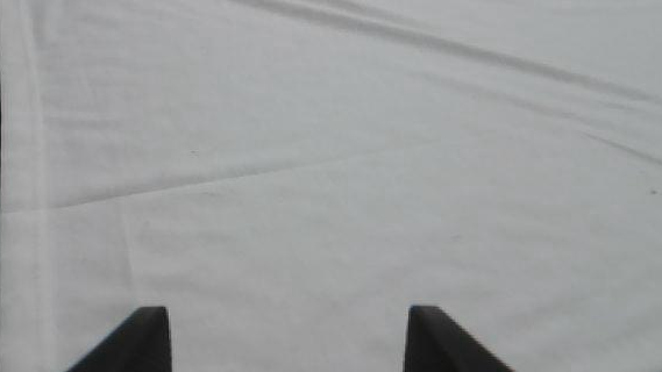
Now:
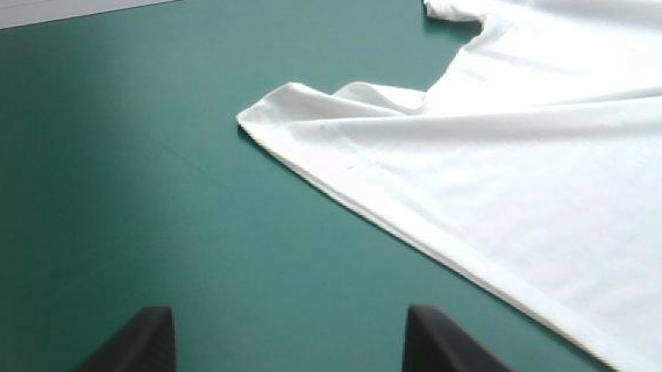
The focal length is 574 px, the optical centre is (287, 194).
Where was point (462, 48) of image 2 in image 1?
out of view
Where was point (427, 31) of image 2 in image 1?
out of view
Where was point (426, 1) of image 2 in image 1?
out of view
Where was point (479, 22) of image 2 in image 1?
out of view
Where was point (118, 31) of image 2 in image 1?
out of view
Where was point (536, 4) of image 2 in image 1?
out of view
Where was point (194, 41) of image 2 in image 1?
out of view
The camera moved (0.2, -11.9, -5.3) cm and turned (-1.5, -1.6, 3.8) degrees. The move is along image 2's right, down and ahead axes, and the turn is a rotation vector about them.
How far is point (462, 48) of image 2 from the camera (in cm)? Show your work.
Match in image 1: out of view, so can't triangulate
Depth ≈ 59.5 cm
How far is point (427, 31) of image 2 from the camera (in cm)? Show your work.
Match in image 1: out of view, so can't triangulate
Depth ≈ 62.1 cm
